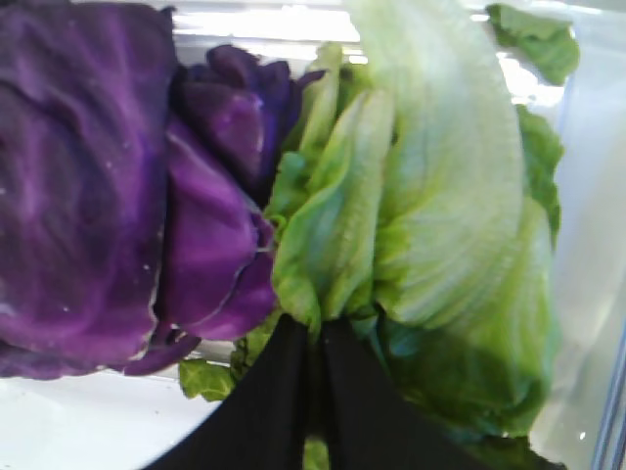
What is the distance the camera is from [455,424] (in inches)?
4.10

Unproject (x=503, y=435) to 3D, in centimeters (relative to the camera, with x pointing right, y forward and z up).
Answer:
(4.1, 10.6, -4.7)

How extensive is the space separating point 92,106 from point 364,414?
0.271ft

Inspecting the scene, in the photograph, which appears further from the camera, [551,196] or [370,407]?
[551,196]

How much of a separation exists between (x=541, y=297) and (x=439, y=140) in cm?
4.0

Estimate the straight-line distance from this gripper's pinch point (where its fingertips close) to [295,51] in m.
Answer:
0.081

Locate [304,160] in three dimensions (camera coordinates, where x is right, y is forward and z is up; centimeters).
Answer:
(-0.3, 10.9, 1.4)

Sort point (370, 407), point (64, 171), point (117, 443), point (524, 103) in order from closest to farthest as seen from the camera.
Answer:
point (370, 407) → point (64, 171) → point (524, 103) → point (117, 443)

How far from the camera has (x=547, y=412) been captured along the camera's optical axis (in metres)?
0.148

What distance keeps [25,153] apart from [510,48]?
4.65 inches

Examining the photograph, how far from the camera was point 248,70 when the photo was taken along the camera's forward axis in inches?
4.23

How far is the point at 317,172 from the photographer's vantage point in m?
0.107

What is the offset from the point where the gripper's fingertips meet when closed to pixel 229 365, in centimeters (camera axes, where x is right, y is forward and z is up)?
(-2.8, 3.5, -1.4)

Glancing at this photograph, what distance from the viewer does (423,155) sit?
10.6 cm

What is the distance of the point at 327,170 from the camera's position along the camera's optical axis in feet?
0.349

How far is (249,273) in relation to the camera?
10.9 cm

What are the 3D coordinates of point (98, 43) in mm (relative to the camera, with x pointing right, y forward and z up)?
(-47, 103, 38)

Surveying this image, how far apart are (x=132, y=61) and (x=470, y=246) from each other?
83 mm

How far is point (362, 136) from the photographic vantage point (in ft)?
0.344

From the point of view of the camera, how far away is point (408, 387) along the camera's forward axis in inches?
4.20

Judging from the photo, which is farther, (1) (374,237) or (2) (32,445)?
(2) (32,445)

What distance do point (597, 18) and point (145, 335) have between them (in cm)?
13.4

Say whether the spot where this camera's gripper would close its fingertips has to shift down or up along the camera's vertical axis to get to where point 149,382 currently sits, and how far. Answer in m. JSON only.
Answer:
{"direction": "down", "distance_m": 0.024}

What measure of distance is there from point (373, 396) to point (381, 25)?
0.078 metres

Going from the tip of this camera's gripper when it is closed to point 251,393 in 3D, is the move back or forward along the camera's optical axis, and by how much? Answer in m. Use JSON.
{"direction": "back", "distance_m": 0.038}

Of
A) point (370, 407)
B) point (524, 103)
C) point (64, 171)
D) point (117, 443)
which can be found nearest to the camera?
point (370, 407)

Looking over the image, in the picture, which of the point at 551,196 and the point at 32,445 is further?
the point at 32,445
